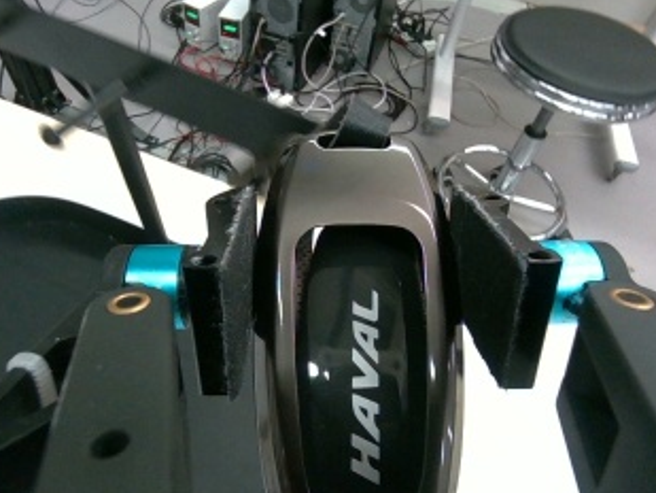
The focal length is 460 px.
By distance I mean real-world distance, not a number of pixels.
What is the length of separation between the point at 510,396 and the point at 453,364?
242mm

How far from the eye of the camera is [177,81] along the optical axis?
159 millimetres

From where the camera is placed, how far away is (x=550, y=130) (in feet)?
5.108

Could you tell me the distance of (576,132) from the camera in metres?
1.564

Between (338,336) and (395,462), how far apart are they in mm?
26

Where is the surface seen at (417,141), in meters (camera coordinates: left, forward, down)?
(-0.276, 1.442, -0.326)

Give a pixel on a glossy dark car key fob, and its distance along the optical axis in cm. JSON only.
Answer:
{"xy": [349, 345], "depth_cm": 9.3}

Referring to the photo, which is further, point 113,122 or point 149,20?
point 149,20

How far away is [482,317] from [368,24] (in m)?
1.538

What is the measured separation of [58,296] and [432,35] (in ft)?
5.810

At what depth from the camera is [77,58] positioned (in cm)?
16.9

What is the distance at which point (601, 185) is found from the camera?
142.1 cm

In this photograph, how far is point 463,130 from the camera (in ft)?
4.913

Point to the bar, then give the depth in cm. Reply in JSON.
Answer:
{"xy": [130, 75], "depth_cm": 16.5}

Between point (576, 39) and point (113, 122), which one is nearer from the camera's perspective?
point (113, 122)

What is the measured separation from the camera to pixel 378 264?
0.317ft

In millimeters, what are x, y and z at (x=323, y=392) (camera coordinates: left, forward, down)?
(1, 91, 29)

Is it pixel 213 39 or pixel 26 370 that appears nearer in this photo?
pixel 26 370

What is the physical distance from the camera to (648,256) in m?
1.278
